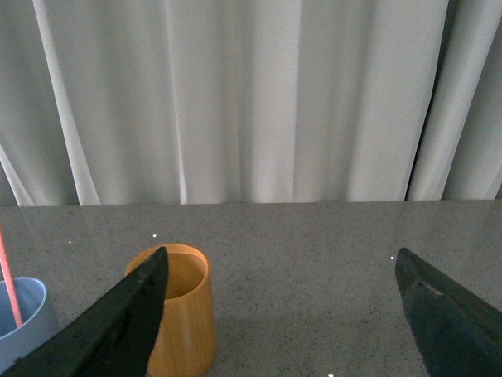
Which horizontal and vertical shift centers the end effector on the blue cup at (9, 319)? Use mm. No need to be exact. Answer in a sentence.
It needs 261 millimetres left and 228 millimetres down.
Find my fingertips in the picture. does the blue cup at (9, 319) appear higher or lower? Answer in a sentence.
The blue cup at (9, 319) is lower in the picture.
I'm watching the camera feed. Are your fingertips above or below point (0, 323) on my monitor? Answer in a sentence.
In the camera image, the fingertips are above point (0, 323).
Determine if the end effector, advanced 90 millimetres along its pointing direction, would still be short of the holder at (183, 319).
yes
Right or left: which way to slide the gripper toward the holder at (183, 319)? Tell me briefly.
Left, I think.
